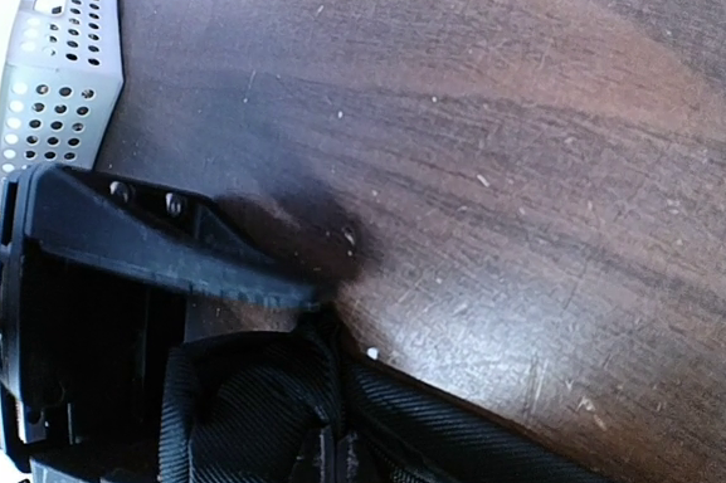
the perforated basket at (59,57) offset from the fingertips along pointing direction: 17.3 cm.
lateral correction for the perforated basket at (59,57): Left.
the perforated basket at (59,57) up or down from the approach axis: Up.
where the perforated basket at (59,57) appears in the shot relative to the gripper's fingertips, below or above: Above.
